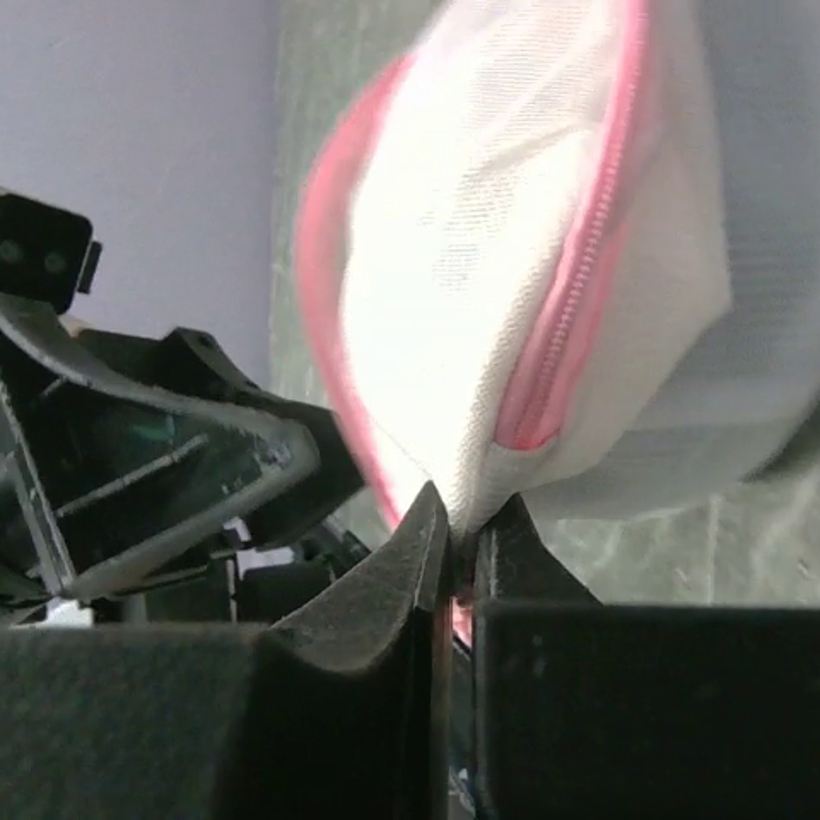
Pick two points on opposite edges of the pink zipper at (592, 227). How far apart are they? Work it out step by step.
Real size ~ 6.1 cm
Endpoints: (523, 450), (647, 51)
Size in pixels = sqrt((647 - 523)**2 + (450 - 51)**2) = 418 px
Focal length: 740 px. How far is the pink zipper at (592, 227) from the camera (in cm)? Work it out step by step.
Distance from the camera = focal length * real size / size in pixels = 740 * 6.1 / 418 = 10.8 cm
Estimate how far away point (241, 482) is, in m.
0.216
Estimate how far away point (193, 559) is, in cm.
24.4
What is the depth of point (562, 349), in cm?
10.5
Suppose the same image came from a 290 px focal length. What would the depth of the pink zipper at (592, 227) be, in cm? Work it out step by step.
Distance from the camera = focal length * real size / size in pixels = 290 * 6.1 / 418 = 4.2 cm
